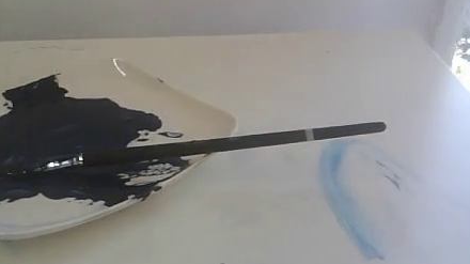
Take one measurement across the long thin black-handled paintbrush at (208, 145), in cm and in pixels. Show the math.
Physical size ≈ 34.0 cm
Edges: (2, 169), (385, 126)
Apparent size = √((385 − 2)² + (169 − 126)²) = 385 px
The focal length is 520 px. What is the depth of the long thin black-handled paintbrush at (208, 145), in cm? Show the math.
Distance from the camera = focal length × physical size ÷ apparent size = 520 × 34.0 ÷ 385 = 45.9 cm
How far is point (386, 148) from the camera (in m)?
0.462
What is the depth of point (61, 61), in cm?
64.7
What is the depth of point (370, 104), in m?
0.532
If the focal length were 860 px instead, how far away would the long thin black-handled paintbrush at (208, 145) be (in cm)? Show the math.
Distance from the camera = focal length × physical size ÷ apparent size = 860 × 34.0 ÷ 385 = 75.9 cm
